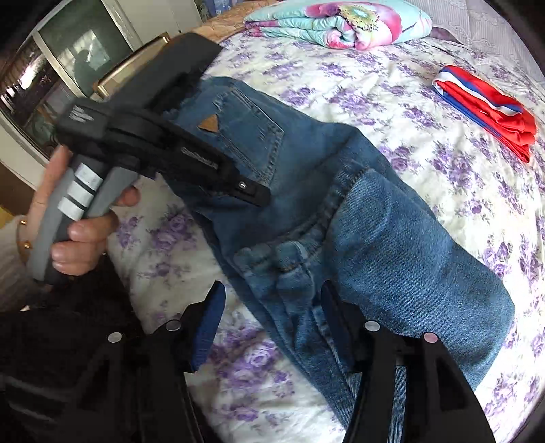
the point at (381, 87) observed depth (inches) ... 8.9
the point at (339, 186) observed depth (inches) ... 5.7
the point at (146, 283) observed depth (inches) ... 6.9
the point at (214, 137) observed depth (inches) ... 7.8
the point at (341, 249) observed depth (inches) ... 5.3
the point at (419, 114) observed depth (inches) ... 7.7
